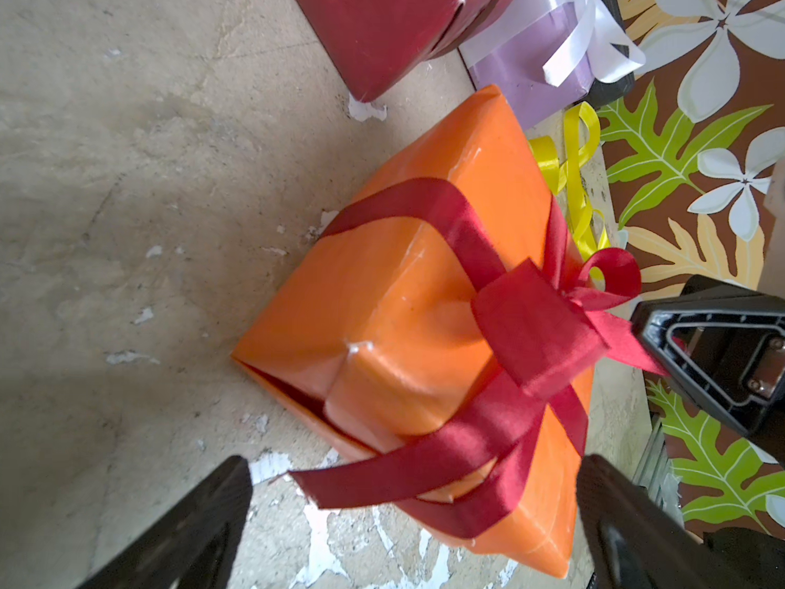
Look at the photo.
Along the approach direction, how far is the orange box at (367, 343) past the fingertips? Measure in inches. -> 0.2 in.
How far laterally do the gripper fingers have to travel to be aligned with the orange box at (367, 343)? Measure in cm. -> Left: 1.2 cm.
